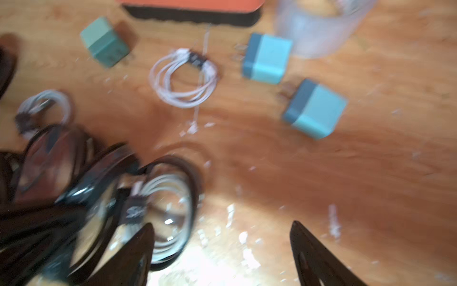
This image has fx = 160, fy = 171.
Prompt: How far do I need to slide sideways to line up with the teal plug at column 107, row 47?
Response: About 15.2 centimeters to the left, I think.

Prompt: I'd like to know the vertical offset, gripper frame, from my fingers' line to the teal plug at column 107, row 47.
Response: Move 9.5 centimeters up.

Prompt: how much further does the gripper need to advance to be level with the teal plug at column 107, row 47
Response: 16.9 centimeters forward.

